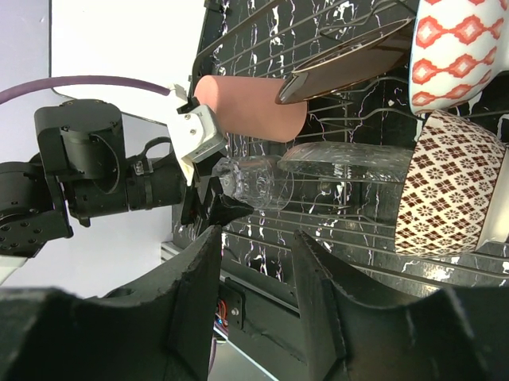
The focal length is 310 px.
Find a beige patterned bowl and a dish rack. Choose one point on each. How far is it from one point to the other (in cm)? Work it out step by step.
Beige patterned bowl: pixel (453, 210), depth ≈ 19.0 cm
Dish rack: pixel (267, 37), depth ≈ 50.6 cm
Difference across the image ≈ 28.6 cm
Depth difference = 50.6 − 19.0 = 31.6 cm
Distance = √(difference across the image² + depth difference²) = √(28.6² + 31.6²) = 42.6 cm
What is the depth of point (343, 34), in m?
0.391
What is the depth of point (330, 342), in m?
0.071
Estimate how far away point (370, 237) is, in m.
0.370
